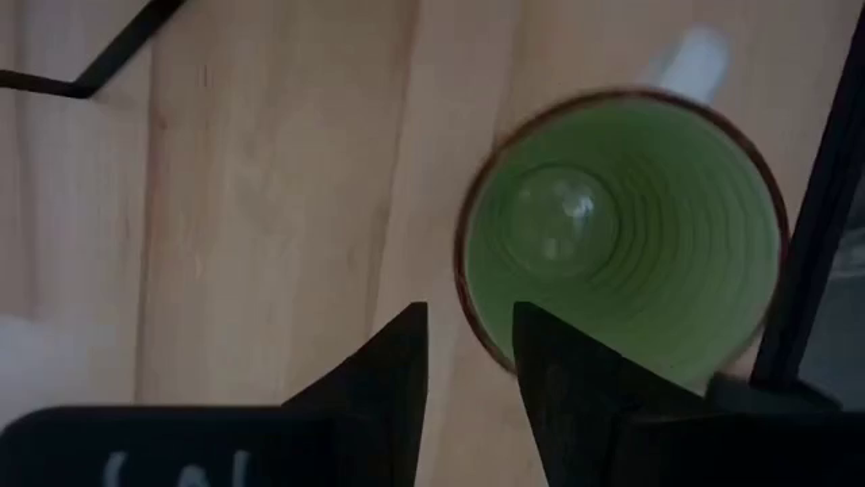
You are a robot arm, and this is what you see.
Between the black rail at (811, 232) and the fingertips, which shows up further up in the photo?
the black rail at (811, 232)

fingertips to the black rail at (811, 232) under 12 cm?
no

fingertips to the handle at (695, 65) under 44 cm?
yes

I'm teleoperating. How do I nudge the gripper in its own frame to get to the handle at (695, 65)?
right: 11.4 cm, up: 6.7 cm, forward: 12.9 cm

